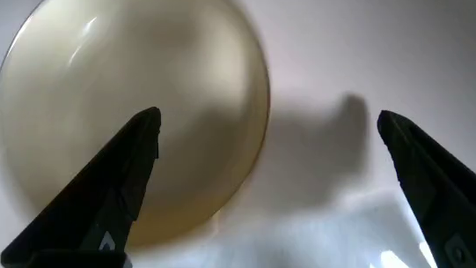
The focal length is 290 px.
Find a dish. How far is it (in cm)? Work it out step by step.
Pixel: (129, 107)
Opposite edges: (6, 57), (260, 147)
Size in pixels = √((260 - 6)² + (147 - 57)²) = 269 px
Actual size ≈ 14.3 cm
Distance from the camera = focal length · actual size / size in pixels = 290 · 14.3 / 269 = 15.4 cm
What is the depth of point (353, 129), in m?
0.14
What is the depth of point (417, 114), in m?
0.13
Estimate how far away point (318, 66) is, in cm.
14.2
